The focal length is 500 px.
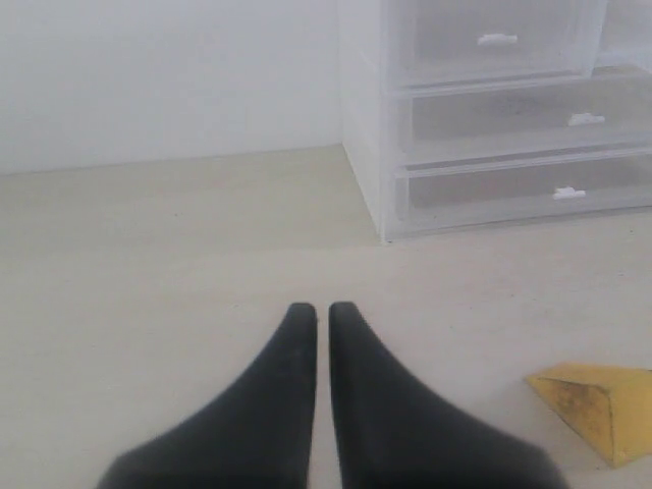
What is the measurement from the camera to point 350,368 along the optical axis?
0.08 metres

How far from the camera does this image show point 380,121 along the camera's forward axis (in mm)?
440

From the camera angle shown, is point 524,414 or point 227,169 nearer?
point 524,414

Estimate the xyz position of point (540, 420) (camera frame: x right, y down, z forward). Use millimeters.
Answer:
(134, 123, 315)

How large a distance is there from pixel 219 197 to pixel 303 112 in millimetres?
168

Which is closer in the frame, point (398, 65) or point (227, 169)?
point (398, 65)

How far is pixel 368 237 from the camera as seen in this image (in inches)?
19.58

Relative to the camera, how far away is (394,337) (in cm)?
37.9

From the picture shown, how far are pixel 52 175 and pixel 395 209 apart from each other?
45.8 cm

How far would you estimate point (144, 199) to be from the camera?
0.59 meters

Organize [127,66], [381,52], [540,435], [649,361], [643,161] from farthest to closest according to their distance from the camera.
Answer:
1. [127,66]
2. [643,161]
3. [381,52]
4. [649,361]
5. [540,435]

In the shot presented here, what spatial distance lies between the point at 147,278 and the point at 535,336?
330 millimetres

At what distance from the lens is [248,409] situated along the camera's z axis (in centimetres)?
7.1

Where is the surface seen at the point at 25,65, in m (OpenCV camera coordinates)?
(-0.349, -0.183, 0.594)

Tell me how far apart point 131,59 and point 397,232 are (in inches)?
15.01

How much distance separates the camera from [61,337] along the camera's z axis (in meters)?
0.40

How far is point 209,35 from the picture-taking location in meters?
0.60

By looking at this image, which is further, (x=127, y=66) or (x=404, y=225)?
(x=127, y=66)

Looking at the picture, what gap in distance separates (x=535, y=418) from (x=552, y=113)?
10.38 inches

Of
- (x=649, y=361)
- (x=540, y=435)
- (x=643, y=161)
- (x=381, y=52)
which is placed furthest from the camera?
(x=643, y=161)

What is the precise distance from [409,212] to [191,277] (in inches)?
8.35

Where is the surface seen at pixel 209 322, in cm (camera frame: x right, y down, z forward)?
(-9.2, 8.1, 40.4)

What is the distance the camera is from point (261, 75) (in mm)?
631
